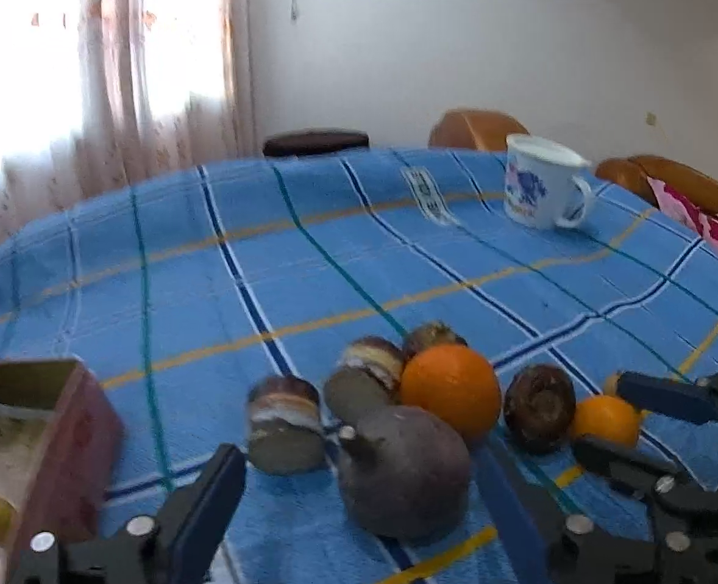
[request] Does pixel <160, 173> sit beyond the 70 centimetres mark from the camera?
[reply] yes
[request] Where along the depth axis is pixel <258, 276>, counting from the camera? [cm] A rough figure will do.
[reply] 29
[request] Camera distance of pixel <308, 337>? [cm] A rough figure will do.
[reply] 22
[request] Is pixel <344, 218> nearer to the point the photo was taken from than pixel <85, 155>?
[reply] yes
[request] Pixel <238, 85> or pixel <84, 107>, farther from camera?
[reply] pixel <238, 85>
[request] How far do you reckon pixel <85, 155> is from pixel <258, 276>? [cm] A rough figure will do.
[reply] 124
